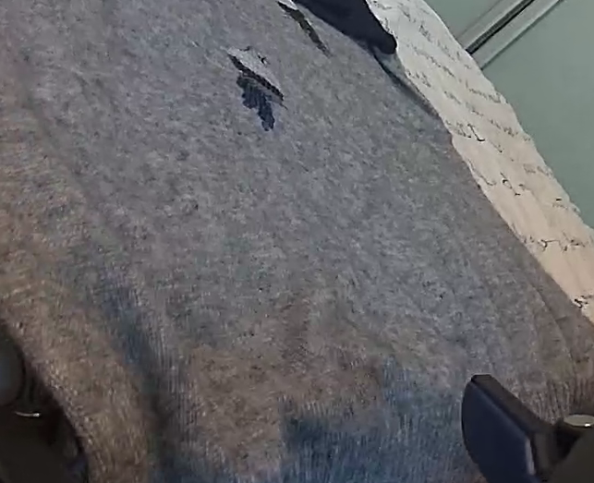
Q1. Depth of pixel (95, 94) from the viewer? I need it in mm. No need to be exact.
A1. 188

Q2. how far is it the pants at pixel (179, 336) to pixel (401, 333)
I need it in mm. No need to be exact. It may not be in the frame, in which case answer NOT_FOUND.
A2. NOT_FOUND

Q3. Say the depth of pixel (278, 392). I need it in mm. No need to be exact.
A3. 160

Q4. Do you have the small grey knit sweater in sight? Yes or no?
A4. Yes.

